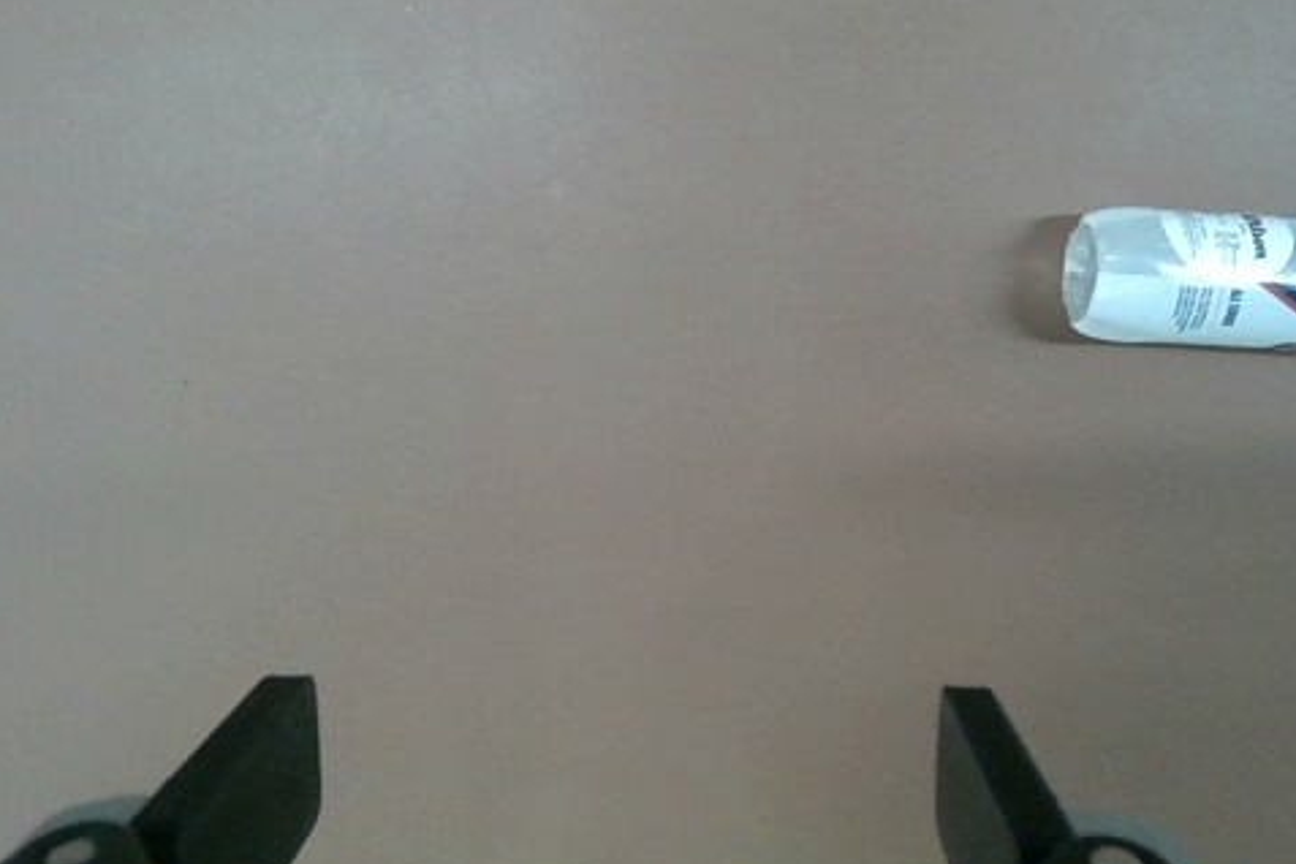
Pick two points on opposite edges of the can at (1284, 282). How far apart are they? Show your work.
True span ≈ 7.1 cm
Endpoints: (1281, 348), (1288, 217)
Span in pixels = sqrt((1288 - 1281)^2 + (348 - 217)^2) = 131 px
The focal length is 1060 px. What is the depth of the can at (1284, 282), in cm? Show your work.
Depth = focal length * true span / span in pixels = 1060 * 7.1 / 131 = 57.5 cm
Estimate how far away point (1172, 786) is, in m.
0.675
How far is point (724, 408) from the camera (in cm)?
65.1
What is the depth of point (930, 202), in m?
0.628
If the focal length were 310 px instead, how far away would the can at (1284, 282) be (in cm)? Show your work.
Depth = focal length * true span / span in pixels = 310 * 7.1 / 131 = 16.8 cm
